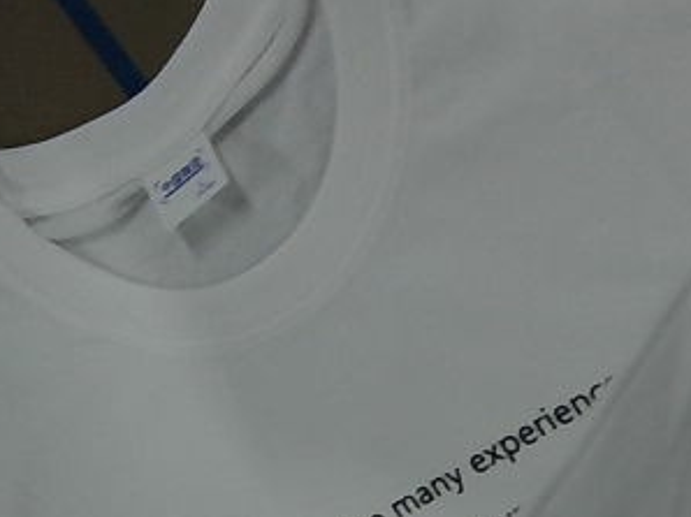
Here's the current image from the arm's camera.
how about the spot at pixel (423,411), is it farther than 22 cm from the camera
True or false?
True
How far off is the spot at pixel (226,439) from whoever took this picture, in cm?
36.5
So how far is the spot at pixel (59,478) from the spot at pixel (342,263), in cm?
14.1
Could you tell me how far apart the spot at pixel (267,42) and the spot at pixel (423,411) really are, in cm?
12.7
